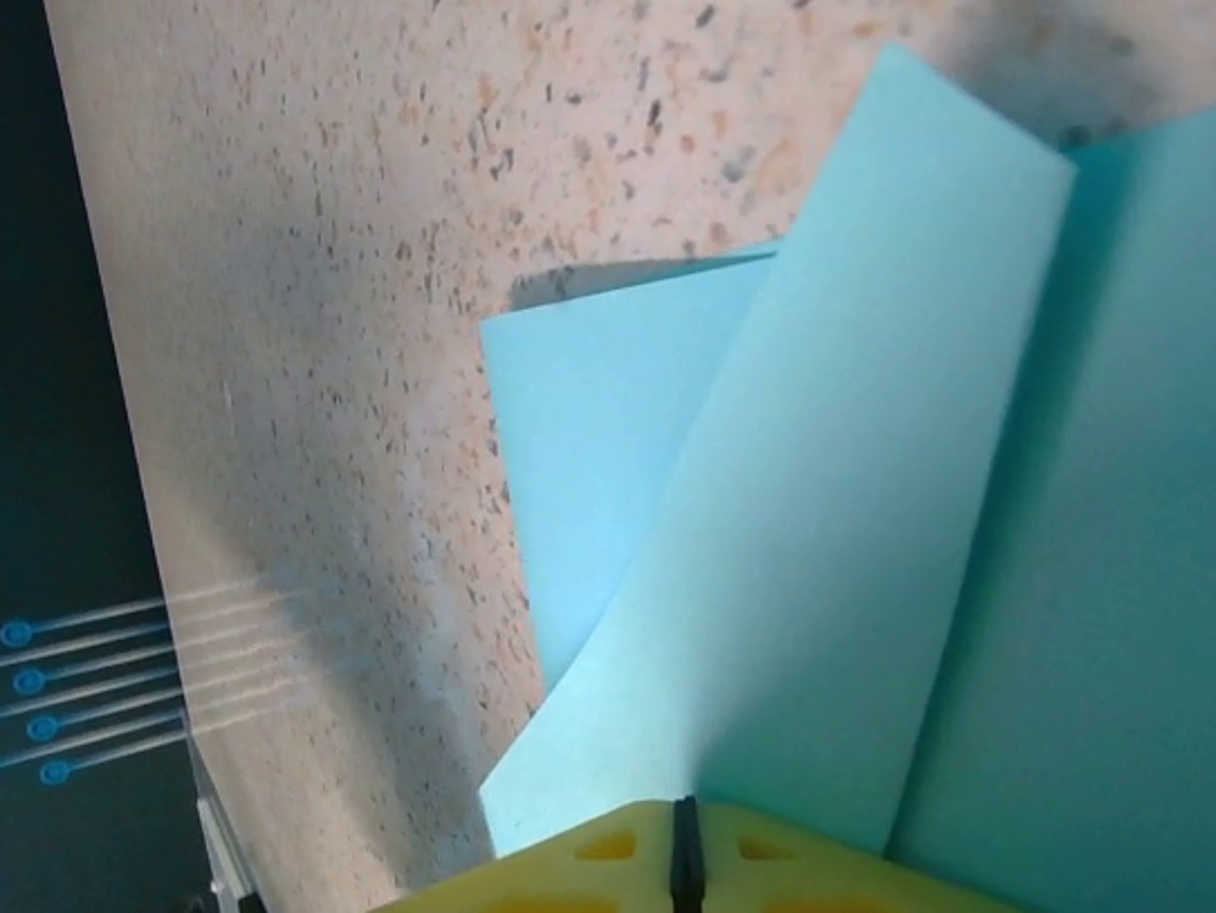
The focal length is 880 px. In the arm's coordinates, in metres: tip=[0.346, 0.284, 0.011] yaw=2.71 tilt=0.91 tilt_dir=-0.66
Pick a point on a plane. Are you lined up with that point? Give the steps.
Plane: pixel (853, 535)
Where the gripper would land, going straight down: (738, 822)
Gap right in the picture ≈ 0.018 m
Gap up in the picture ≈ 0.038 m
Picture right, in the arm's axes = (cos(yaw), sin(yaw)) = (cos(2.71), sin(2.71)) = (-0.908, 0.418)
Picture up, in the arm's axes = (-sin(yaw), cos(yaw)) = (-0.418, -0.908)
Move = gap right · picture right + gap up · picture up = 0.018 · (-0.908, 0.418) + 0.038 · (-0.418, -0.908) = (-0.032, -0.027) m
Goal = tip + move = (0.346, 0.284) + (-0.032, -0.027) = (0.314, 0.257) m
Length of the move = √((-0.032)² + (-0.027)²) = 0.042 m
Lined up (within 0.02 m)? 0.042 ≥ 0.02, so no
